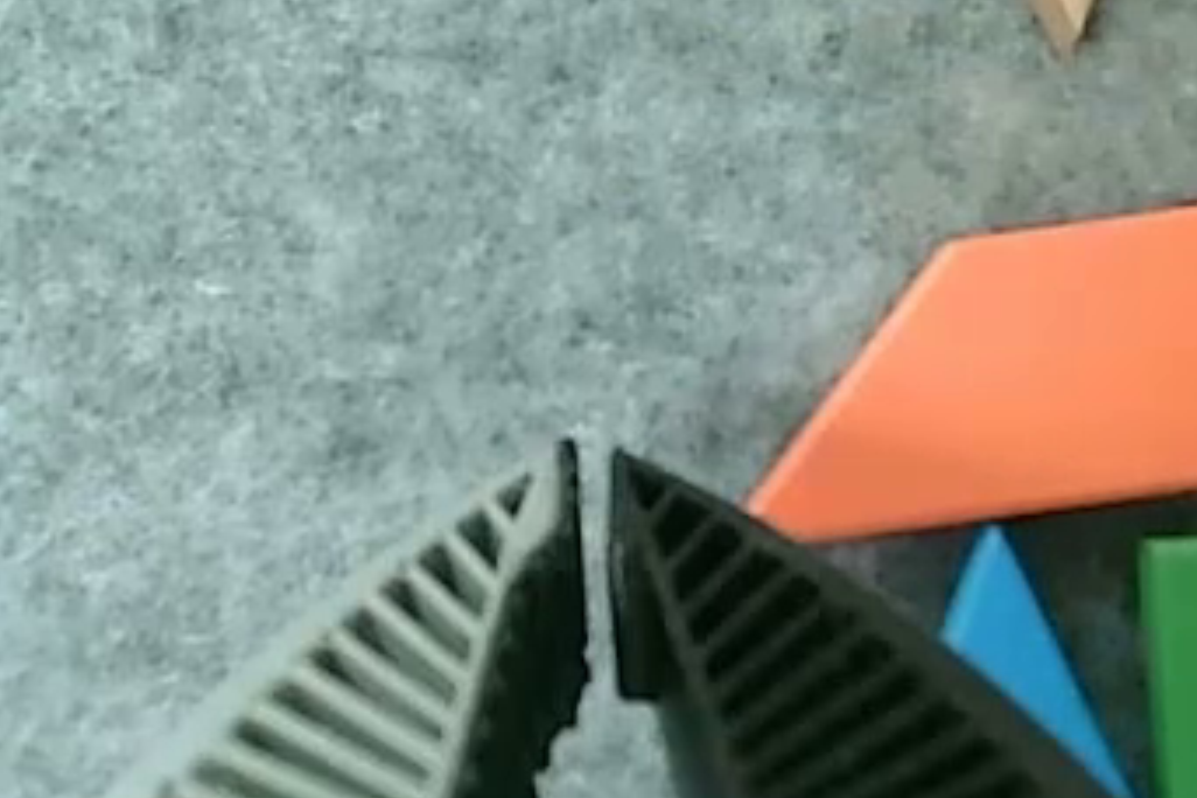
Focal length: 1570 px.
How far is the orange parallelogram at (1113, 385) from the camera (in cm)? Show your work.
Actual size: about 2.4 cm
Endpoints: (1091, 223), (1129, 497)
Size in the image = sqrt((1129 - 1091)^2 + (497 - 223)^2) = 277 px
Distance = focal length * actual size / size in the image = 1570 * 2.4 / 277 = 13.6 cm
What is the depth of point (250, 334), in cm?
15.6
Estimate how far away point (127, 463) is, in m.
0.155
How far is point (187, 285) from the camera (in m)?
0.157
